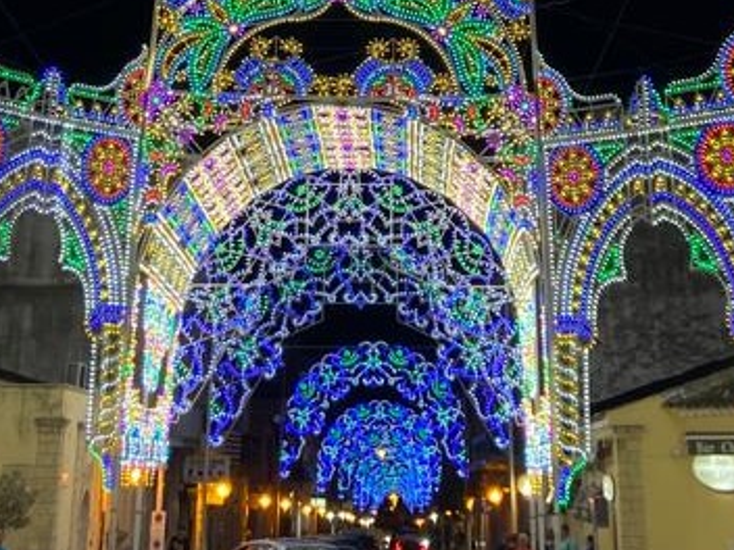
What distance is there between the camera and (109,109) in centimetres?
2001

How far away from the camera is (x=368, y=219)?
23.2 metres

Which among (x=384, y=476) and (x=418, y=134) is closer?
(x=418, y=134)

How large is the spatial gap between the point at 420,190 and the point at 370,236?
156 centimetres

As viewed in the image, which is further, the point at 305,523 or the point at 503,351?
the point at 305,523

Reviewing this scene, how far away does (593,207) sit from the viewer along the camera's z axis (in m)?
18.6

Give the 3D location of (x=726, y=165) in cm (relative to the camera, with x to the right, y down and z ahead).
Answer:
(571, -175, 1774)

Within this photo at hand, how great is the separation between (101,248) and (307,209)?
5446 mm

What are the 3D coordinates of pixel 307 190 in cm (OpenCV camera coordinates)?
(-124, -177, 2316)

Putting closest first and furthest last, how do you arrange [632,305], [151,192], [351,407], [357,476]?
1. [151,192]
2. [632,305]
3. [351,407]
4. [357,476]

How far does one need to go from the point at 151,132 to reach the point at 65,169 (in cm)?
174

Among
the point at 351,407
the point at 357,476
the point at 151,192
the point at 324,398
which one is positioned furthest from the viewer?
the point at 357,476

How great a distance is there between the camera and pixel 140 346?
20183 mm

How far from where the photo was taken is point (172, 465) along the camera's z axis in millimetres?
34043

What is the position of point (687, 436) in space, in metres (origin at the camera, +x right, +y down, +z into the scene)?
(5.72, 2.87, 20.29)

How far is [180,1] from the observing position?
19.4 meters

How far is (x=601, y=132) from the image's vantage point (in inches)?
738

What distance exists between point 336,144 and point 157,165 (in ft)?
12.2

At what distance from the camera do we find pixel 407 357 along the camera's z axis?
32.6 metres

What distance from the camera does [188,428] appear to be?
34607 millimetres

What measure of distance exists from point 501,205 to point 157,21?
23.2 feet

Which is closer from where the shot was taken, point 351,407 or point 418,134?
point 418,134

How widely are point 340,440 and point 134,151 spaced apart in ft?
127
